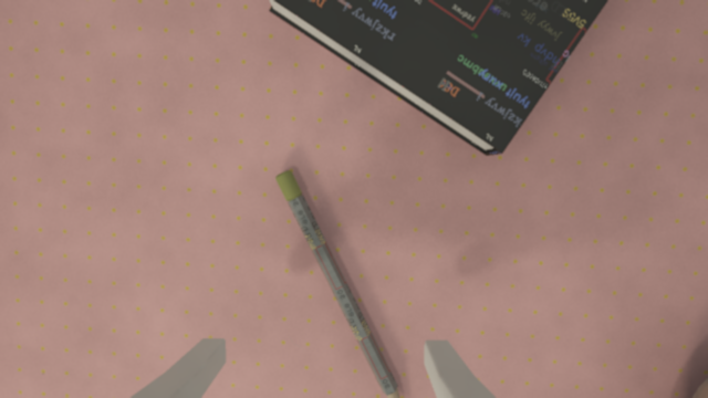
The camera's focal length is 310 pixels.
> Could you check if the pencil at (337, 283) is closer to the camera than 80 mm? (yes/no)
no
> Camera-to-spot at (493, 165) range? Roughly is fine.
155 mm from the camera.
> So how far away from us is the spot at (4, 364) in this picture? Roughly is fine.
About 169 mm from the camera.
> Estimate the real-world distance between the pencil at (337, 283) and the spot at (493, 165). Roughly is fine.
Straight line: 97 mm.
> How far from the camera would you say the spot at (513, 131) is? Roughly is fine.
135 mm, roughly.
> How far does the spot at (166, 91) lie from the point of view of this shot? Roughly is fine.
I'd estimate 155 mm.
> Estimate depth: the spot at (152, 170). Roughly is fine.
About 159 mm.
